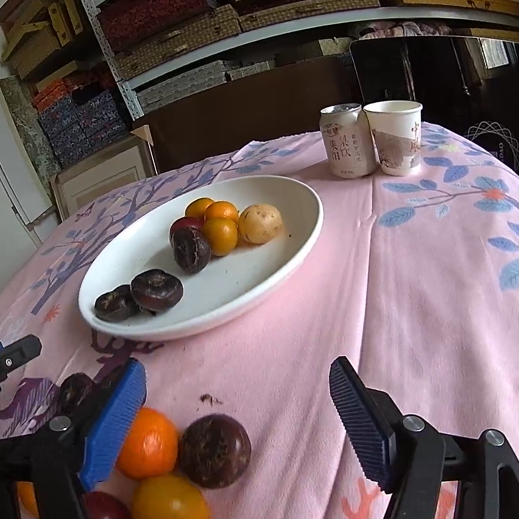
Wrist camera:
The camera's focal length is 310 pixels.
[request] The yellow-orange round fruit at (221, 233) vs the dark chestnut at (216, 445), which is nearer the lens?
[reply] the dark chestnut
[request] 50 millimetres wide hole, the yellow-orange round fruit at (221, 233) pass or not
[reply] yes
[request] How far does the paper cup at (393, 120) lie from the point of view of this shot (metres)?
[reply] 0.274 metres
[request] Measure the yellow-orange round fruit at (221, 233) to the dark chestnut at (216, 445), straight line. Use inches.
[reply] 7.5 inches
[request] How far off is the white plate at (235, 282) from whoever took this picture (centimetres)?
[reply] 26.1 centimetres
